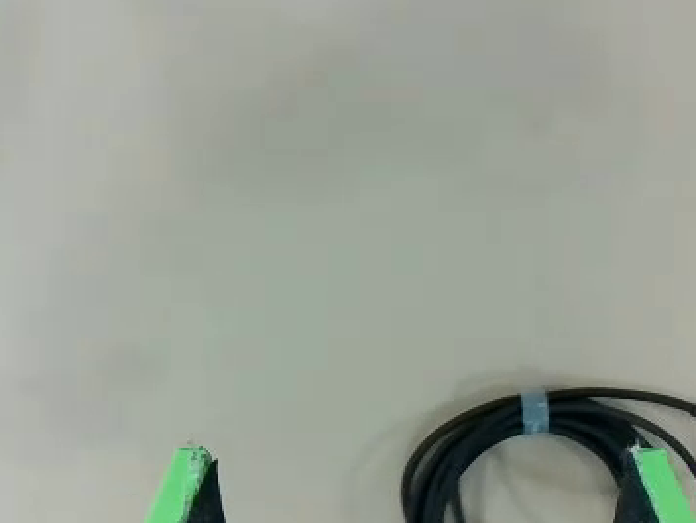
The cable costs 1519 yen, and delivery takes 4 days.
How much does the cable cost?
1519 yen
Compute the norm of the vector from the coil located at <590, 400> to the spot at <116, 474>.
9.0 in.
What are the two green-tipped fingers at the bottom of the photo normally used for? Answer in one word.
Gripping
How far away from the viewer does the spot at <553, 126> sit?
12.8 in.
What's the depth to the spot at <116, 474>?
13.0 in.
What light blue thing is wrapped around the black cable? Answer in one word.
Tape
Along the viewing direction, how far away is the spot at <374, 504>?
12.3 in.
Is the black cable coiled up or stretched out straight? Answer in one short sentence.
The black cable is coiled up.
